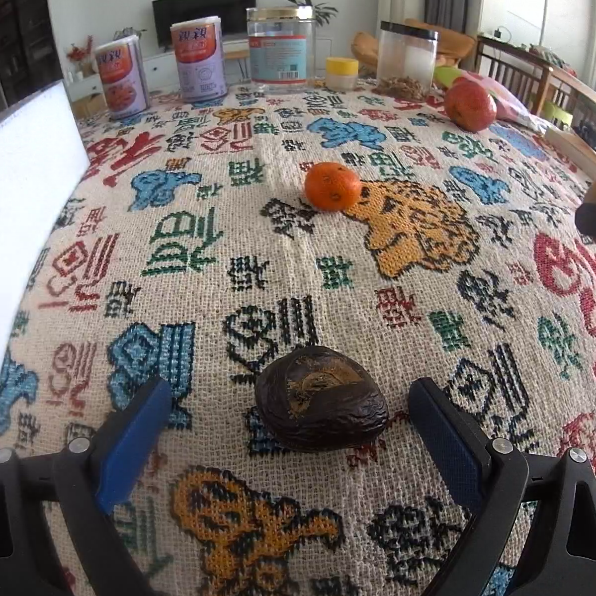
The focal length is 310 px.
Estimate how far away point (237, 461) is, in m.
0.098
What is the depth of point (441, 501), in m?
0.083
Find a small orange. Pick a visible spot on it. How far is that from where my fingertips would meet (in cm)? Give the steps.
Where the fingertips would meet: at (285, 376), depth ≈ 13.1 cm
Small orange: at (333, 185), depth ≈ 16.4 cm
Forward = object depth - fingertip depth = 16.4 - 13.1 = 3.3 cm
Right of the fingertips ≈ 2.7 cm
Down from the fingertips ≈ -9.7 cm
Total distance = √(forward² + right² + down²) = √(3.3² + 2.7² + (-9.7)²) = 10.6 cm
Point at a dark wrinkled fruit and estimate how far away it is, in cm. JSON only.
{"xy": [320, 404], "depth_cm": 8.4}
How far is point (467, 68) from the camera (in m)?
1.477
